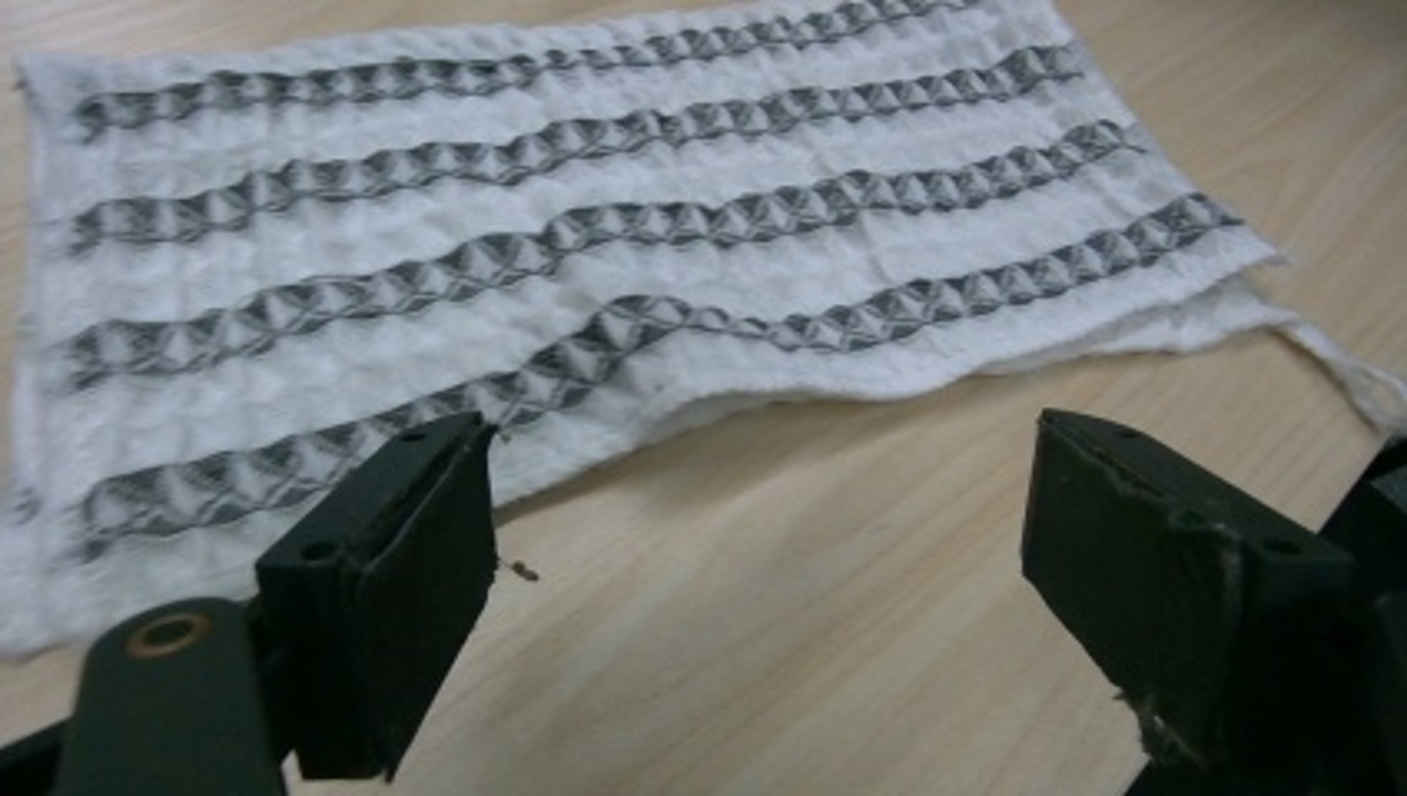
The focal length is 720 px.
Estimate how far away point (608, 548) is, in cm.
12.9
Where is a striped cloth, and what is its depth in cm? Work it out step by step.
Location: (635, 250)
Opposite edges: (17, 357), (1176, 169)
Span in pixels = sqrt((1176 - 17)^2 + (357 - 169)^2) = 1174 px
Physical span: about 26.7 cm
Distance = focal length * physical span / span in pixels = 720 * 26.7 / 1174 = 16.4 cm
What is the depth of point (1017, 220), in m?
0.18
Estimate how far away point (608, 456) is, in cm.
13.7
